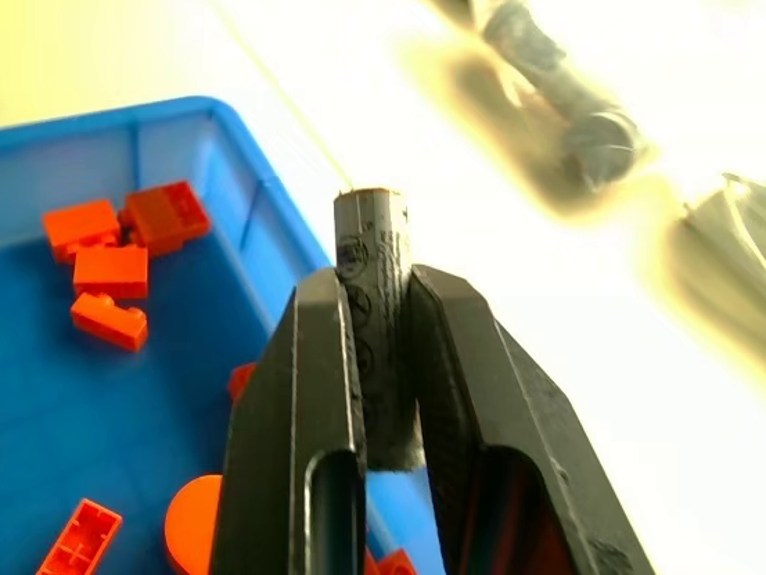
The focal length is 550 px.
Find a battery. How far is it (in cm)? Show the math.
Location: (376, 313)
Edge pixels: (368, 189), (387, 470)
Apparent size = √((387 − 368)² + (470 − 189)²) = 282 px
Actual size ≈ 4.7 cm
Distance = focal length × actual size ÷ apparent size = 550 × 4.7 ÷ 282 = 9.2 cm
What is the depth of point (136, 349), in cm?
22.6
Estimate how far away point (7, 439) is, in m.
0.195
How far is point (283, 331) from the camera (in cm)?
7.4
